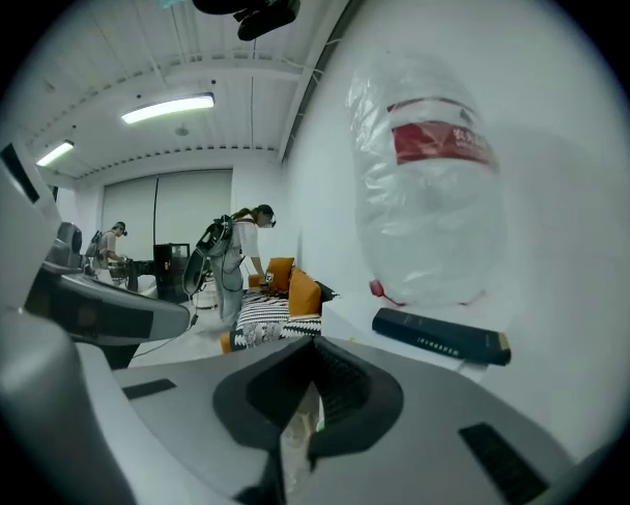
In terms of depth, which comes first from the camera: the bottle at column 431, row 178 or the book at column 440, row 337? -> the book
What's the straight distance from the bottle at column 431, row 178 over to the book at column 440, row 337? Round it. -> about 18 cm
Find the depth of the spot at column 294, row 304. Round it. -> about 114 cm
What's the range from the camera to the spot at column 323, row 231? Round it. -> about 121 cm
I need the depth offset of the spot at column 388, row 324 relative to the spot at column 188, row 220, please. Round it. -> about -237 cm
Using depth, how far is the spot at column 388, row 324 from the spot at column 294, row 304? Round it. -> about 105 cm
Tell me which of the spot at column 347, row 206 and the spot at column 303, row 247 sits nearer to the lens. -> the spot at column 347, row 206
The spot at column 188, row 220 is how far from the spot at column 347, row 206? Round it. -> about 315 cm
